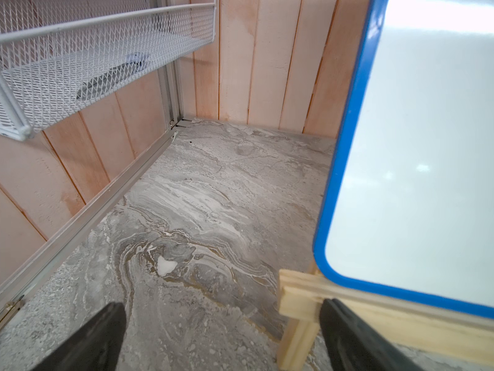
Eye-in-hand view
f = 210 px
Swinging the camera left or right: which one points it more away from the blue-framed whiteboard located at (429, 160)? -> Left
Which side should I shove the blue-framed whiteboard located at (429, 160) from, right or left, so it slides out of the frame across the closer side edge? -> Left
